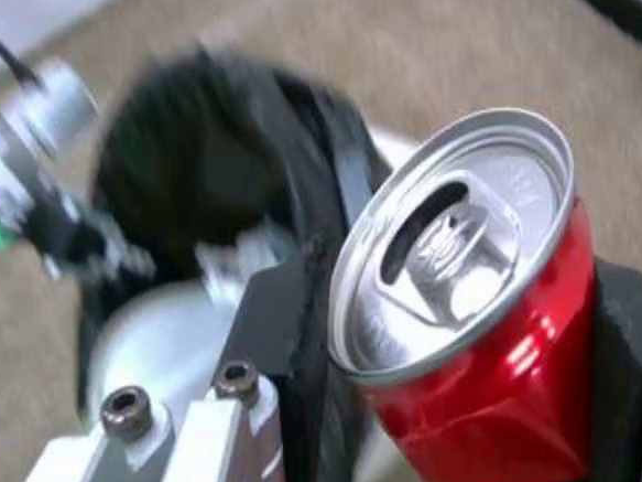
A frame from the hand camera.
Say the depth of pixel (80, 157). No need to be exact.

0.83 m.

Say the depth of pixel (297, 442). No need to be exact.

0.09 m.

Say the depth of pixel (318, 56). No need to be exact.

0.85 m.

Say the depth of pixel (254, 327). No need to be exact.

0.10 m.

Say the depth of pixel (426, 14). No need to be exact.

0.85 m.

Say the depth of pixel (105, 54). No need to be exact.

0.92 m.

